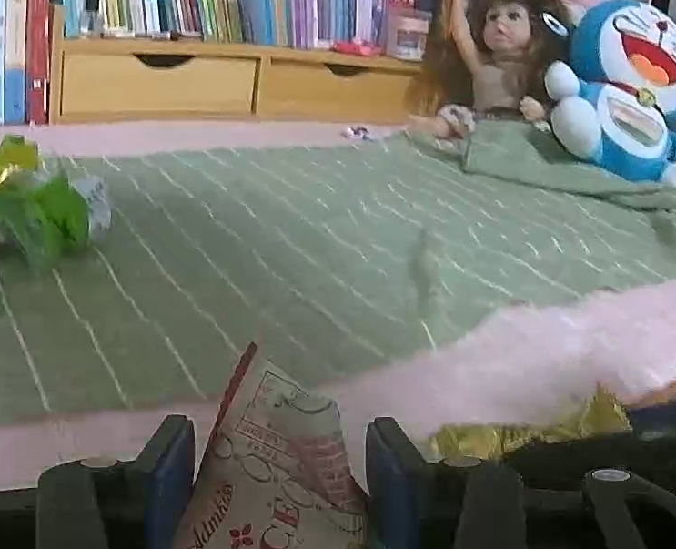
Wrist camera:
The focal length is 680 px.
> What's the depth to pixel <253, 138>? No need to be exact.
675 mm
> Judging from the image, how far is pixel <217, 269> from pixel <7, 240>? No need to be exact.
113 mm
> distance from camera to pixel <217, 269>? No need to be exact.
361 mm
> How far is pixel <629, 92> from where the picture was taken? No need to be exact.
688 mm
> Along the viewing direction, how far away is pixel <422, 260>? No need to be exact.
401 mm
